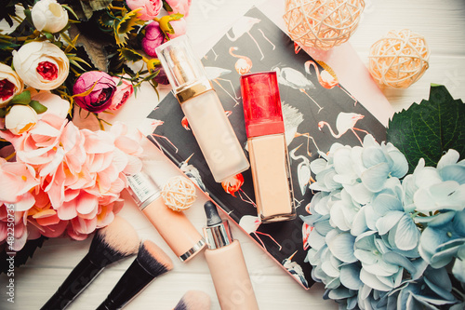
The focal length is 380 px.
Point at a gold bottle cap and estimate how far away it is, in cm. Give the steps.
Pixel: (183, 68)
Edge pixels: (169, 40), (196, 95)
Size in pixels = √((196 − 169)² + (95 − 40)²) = 61 px
Physical size ≈ 4.4 cm
Depth = focal length × physical size / size in pixels = 380 × 4.4 / 61 = 27.4 cm
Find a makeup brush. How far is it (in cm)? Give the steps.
Pixel: (138, 276)
Edge pixels: (105, 309), (162, 249)
Size in pixels = √((162 − 105)² + (309 − 249)²) = 83 px
Physical size ≈ 6.5 cm
Depth = focal length × physical size / size in pixels = 380 × 6.5 / 83 = 29.8 cm
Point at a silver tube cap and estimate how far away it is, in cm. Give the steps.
Pixel: (218, 235)
Edge pixels: (205, 241), (230, 230)
Size in pixels = √((230 − 205)² + (241 − 230)²) = 27 px
Physical size ≈ 2.0 cm
Depth = focal length × physical size / size in pixels = 380 × 2.0 / 27 = 28.1 cm
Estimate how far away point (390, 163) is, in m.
0.228
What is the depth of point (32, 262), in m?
0.317
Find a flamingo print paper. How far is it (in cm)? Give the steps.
Pixel: (302, 130)
Edge pixels: (258, 10), (283, 267)
Size in pixels = √((283 − 258)² + (267 − 10)²) = 258 px
Physical size ≈ 21.0 cm
Depth = focal length × physical size / size in pixels = 380 × 21.0 / 258 = 30.9 cm
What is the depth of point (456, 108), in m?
0.228
